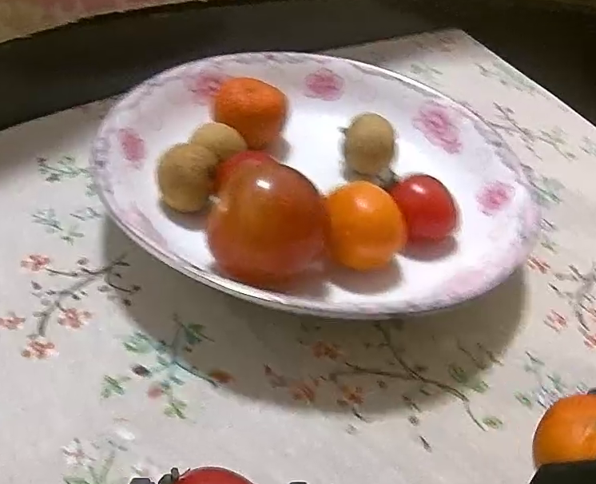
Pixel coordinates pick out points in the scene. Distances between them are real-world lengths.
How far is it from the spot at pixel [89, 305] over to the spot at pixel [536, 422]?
I'd say 0.170 m.
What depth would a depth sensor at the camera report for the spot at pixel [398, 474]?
Roughly 0.176 m from the viewpoint.
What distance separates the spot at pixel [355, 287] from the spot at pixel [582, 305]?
That's roughly 0.110 m.
